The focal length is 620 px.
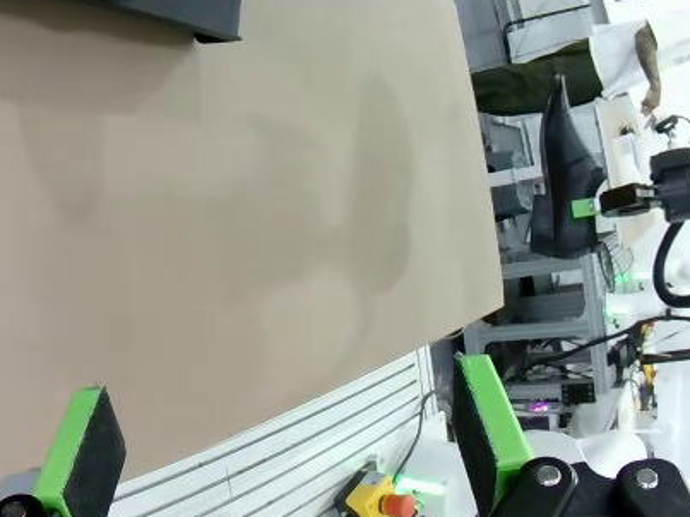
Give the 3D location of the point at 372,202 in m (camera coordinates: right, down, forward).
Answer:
(0.035, -0.070, 0.785)

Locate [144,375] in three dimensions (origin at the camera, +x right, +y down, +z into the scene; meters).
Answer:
(-0.160, 0.097, 0.481)

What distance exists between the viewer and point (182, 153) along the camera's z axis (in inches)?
21.08

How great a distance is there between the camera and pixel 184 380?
1.691ft

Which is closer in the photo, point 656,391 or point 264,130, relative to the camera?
point 264,130

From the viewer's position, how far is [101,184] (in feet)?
1.518

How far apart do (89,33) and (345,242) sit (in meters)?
0.380

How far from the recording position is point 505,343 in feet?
9.543

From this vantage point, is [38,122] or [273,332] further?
[273,332]

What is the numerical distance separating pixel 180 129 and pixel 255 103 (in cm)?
11.2

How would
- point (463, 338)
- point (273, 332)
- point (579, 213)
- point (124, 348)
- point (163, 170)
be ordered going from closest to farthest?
point (124, 348) → point (163, 170) → point (273, 332) → point (579, 213) → point (463, 338)

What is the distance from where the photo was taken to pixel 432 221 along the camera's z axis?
918mm

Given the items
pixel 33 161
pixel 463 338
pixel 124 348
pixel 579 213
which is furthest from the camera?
pixel 463 338

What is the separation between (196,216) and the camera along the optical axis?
54.3 cm

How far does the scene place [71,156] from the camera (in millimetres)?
440

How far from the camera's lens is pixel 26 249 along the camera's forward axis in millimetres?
404

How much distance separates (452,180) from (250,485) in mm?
558

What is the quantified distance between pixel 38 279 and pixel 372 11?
0.623m

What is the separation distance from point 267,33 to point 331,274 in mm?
278

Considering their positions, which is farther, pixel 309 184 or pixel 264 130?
pixel 309 184

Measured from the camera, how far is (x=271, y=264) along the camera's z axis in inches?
24.44

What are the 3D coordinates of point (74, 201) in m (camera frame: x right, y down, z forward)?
(-0.205, -0.042, 0.441)

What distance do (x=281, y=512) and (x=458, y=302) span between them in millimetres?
413
